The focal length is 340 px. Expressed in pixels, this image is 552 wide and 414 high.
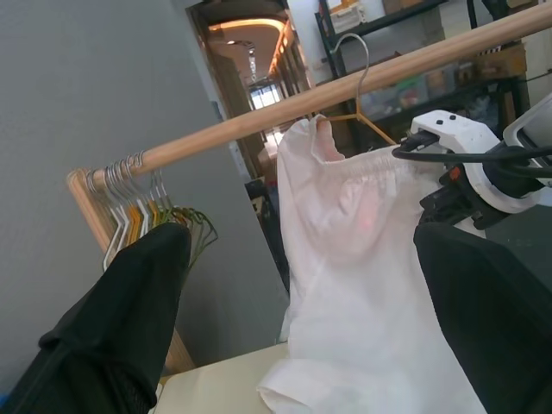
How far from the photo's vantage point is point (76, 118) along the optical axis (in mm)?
614

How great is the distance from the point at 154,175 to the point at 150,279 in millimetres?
442

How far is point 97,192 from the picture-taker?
0.465 meters

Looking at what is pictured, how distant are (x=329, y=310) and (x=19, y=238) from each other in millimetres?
516

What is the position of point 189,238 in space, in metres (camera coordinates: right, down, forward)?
(-0.026, 0.009, 0.103)

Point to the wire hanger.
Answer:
[366,70]

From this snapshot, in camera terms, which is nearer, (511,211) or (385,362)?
(511,211)

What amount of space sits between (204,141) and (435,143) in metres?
0.273

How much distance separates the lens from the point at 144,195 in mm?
481

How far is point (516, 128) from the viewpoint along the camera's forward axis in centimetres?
27.2

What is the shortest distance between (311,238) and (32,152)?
46.9 cm

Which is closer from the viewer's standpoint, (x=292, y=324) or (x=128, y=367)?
(x=128, y=367)

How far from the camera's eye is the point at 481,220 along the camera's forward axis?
28.7cm

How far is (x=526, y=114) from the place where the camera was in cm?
27.0

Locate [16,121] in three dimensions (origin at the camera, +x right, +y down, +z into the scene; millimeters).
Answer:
(-406, -141, 535)

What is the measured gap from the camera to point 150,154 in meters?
0.452

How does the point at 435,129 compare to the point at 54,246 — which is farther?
the point at 54,246

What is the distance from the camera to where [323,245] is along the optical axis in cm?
42.0
